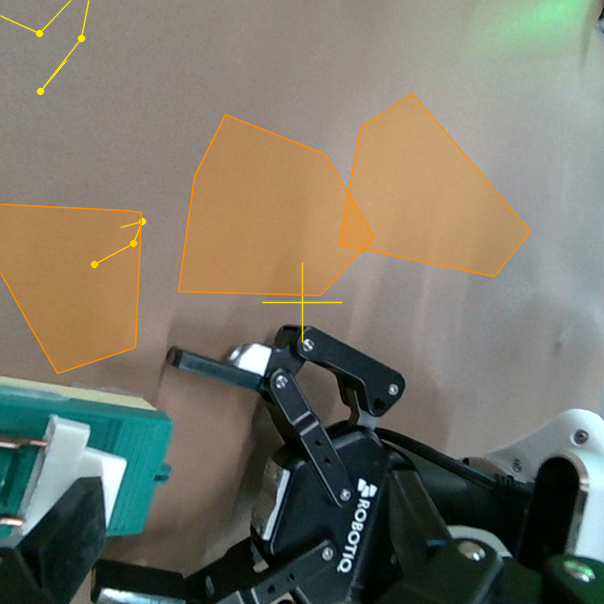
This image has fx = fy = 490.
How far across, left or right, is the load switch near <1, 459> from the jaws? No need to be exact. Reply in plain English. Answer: 70mm left.
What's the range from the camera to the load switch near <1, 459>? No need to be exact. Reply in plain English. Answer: It's roughly 140mm from the lens.
